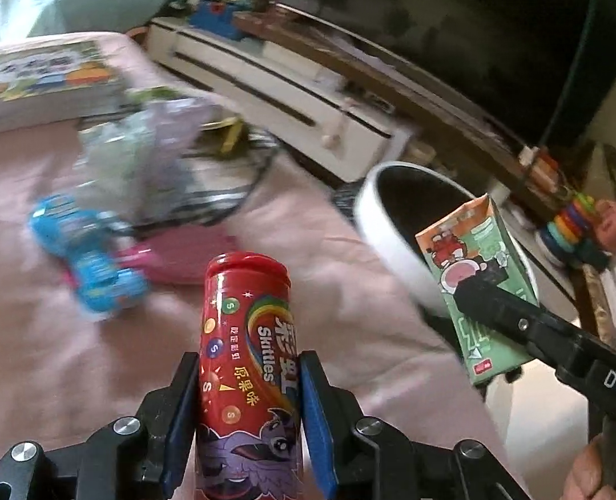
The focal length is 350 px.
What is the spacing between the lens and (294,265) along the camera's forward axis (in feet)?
0.76

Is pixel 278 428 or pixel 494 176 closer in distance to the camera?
pixel 278 428

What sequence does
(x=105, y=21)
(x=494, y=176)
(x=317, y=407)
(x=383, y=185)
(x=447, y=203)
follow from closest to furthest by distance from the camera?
(x=317, y=407)
(x=383, y=185)
(x=447, y=203)
(x=494, y=176)
(x=105, y=21)

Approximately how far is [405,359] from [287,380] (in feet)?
0.44

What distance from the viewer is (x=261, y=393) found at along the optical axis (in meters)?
0.09

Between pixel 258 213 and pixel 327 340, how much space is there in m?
0.10

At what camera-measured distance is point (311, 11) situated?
114.2 centimetres

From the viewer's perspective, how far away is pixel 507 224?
37.90 inches

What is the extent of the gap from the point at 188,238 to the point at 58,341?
96 mm

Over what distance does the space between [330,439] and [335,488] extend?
0.042 ft

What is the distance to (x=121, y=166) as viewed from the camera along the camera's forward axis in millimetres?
164

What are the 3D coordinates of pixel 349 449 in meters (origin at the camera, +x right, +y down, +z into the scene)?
(0.011, 0.046, 0.073)

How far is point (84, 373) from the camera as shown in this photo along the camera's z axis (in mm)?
131

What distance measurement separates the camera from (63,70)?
0.26 meters

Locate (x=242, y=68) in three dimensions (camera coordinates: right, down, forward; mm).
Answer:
(-214, -672, 1157)

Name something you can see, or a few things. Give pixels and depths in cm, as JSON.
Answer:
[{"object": "blue packet", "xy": [87, 251], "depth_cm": 16.3}, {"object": "dark television", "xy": [463, 12], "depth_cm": 88.7}]

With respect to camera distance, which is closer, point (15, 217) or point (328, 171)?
point (15, 217)

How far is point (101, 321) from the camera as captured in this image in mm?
152
